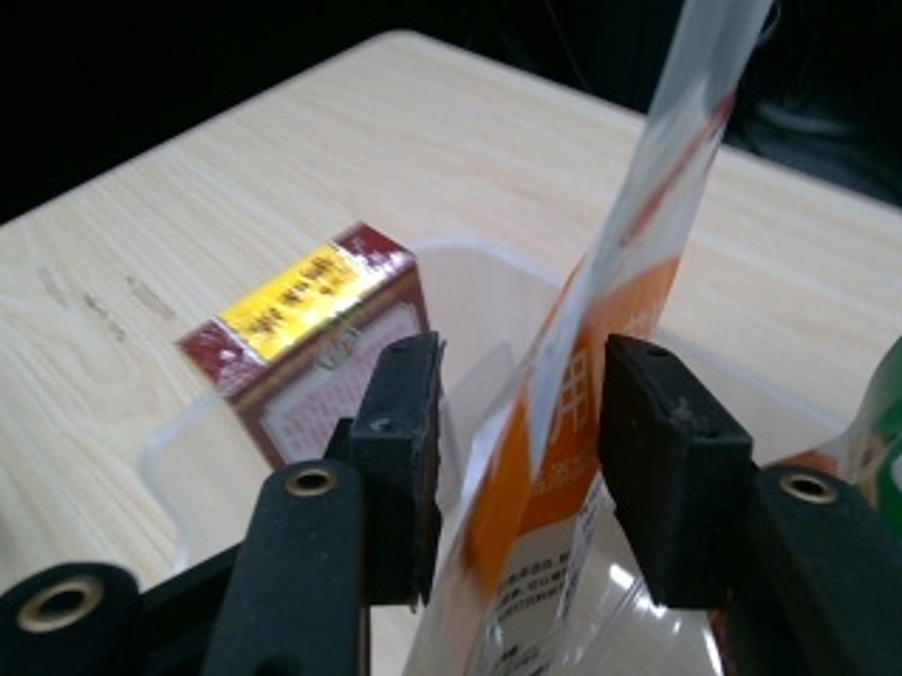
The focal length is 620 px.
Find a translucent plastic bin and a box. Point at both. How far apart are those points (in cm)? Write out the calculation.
Translucent plastic bin: pixel (493, 295), depth ≈ 22.0 cm
Box: pixel (284, 352), depth ≈ 14.4 cm
Difference across the image ≈ 5.6 cm
Depth difference = 22.0 - 14.4 = 7.6 cm
Total distance = √(difference across the image² + depth difference²) = √(5.6² + 7.6²) = 9.4 cm
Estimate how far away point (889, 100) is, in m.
1.253
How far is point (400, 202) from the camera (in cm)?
38.3
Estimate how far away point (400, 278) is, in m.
0.161
